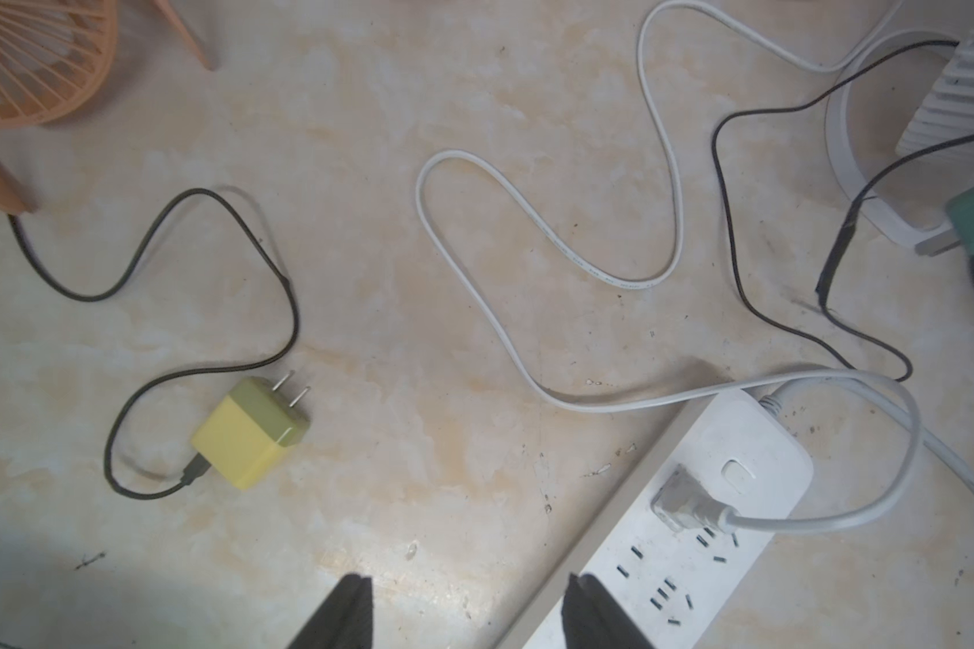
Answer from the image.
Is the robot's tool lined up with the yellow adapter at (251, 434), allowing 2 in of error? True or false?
False
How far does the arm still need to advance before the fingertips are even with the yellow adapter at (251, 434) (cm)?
9.8
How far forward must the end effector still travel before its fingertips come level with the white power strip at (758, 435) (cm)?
10.7
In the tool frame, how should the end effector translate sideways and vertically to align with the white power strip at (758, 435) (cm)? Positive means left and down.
[-17.0, 4.6]
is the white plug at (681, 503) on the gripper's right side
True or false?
True
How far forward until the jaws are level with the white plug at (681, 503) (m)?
0.081
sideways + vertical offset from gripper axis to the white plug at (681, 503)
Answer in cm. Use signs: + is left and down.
[-11.9, 6.6]
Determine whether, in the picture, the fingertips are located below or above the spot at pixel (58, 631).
Above
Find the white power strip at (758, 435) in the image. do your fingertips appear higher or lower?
Lower
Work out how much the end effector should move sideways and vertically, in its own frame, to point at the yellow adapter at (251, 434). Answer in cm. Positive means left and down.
[10.2, 3.8]
